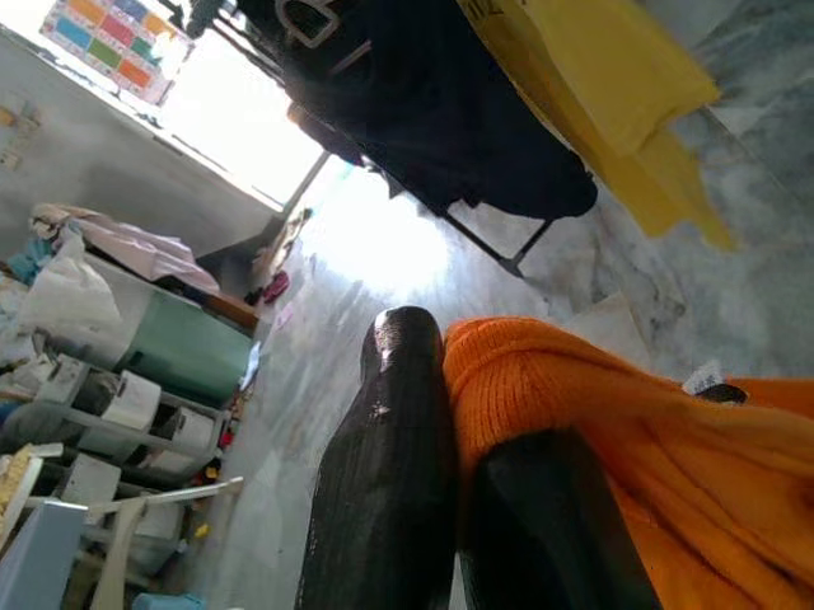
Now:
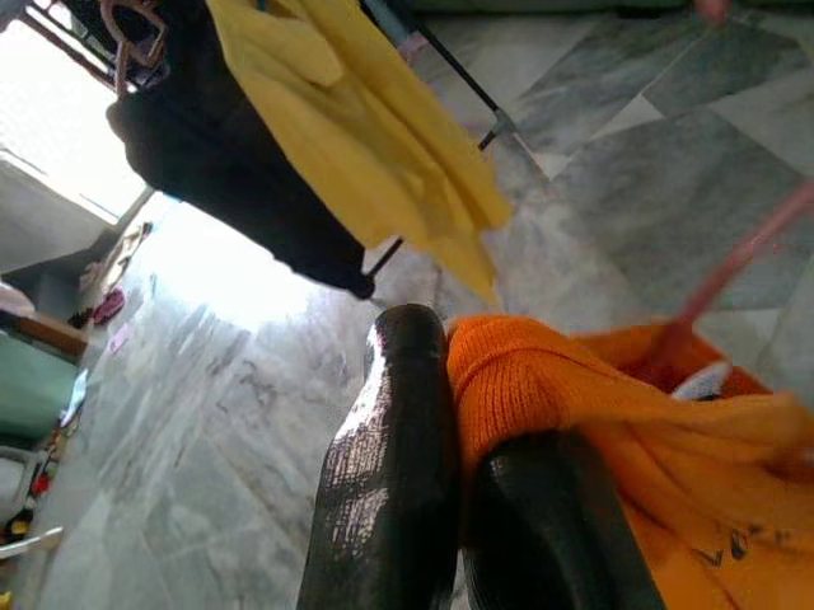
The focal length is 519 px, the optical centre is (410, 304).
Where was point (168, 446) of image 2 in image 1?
[328, 414]
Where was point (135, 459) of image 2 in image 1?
[300, 423]
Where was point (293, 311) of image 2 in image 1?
[442, 290]
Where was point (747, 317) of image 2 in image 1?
out of view
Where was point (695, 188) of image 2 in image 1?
out of view
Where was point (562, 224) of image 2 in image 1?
[749, 189]
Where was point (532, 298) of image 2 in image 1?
[708, 274]
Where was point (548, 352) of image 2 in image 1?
on the gripper
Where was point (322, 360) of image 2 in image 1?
hidden
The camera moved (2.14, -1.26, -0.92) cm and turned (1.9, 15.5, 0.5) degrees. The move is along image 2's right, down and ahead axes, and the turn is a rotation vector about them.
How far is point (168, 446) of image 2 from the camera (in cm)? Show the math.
Match in image 1: (328, 414)
Lens distortion: small
Corrected for the turn = (328, 414) rotated by (-1.9, -15.5, -0.5) degrees = (174, 444)
Shift in x = 174 - 168 = 6 px, too small to triangulate
Depth by eye ≈ 151.1 cm
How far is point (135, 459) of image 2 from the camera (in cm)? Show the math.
Match in image 1: (300, 423)
Lens distortion: small
Corrected for the turn = (300, 423) rotated by (-1.9, -15.5, -0.5) degrees = (140, 456)
Shift in x = 140 - 135 = 5 px, too small to triangulate
Depth by eye ≈ 158.4 cm
